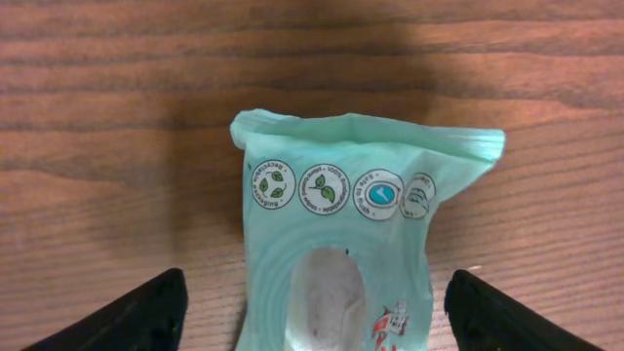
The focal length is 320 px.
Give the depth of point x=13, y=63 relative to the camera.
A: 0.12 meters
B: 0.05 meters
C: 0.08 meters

A

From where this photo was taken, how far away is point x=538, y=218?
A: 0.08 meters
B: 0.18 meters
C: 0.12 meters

C

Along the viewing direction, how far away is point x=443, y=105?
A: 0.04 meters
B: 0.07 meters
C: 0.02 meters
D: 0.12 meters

D

